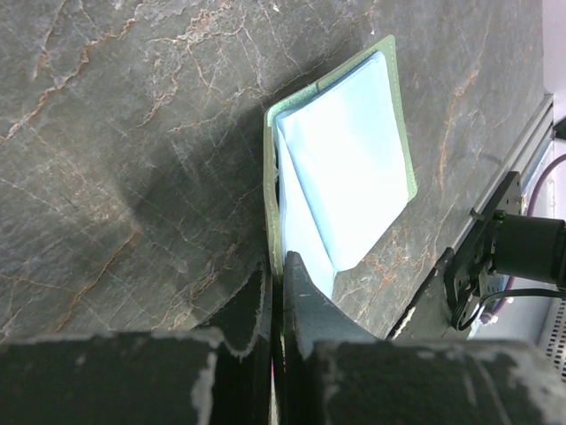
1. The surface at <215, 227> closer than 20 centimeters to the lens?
Yep.
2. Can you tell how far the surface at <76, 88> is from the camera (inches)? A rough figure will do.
5 inches.
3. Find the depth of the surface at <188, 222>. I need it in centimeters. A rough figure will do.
15 centimeters.
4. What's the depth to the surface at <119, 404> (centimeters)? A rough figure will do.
3 centimeters.
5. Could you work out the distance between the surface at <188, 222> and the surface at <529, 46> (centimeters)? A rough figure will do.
49 centimeters.
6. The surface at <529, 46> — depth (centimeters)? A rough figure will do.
45 centimeters.
